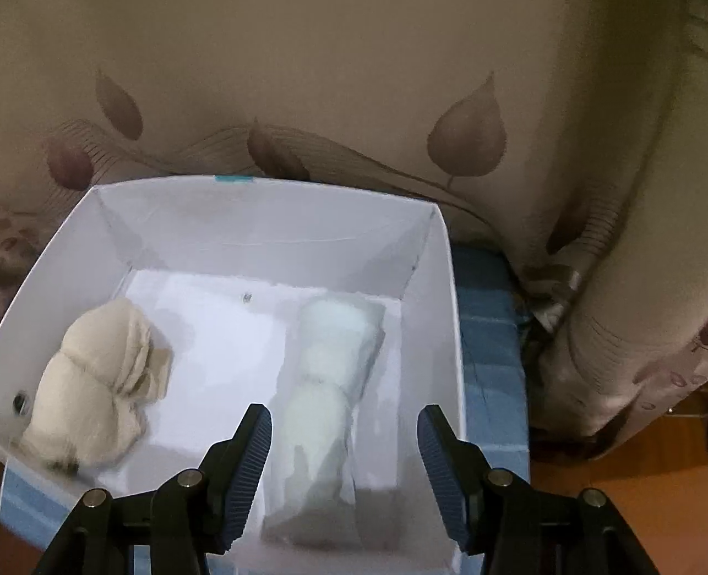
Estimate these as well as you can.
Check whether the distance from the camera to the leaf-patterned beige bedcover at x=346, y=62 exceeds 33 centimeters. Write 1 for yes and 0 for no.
0
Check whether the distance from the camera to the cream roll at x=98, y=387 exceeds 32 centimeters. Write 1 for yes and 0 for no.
0
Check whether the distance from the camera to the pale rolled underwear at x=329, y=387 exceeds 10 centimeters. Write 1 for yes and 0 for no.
1
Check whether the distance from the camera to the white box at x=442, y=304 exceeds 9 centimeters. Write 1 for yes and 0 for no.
1
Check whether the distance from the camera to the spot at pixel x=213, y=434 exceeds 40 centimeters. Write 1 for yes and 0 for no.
0
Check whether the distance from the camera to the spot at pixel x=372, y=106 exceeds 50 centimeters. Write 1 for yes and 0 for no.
0
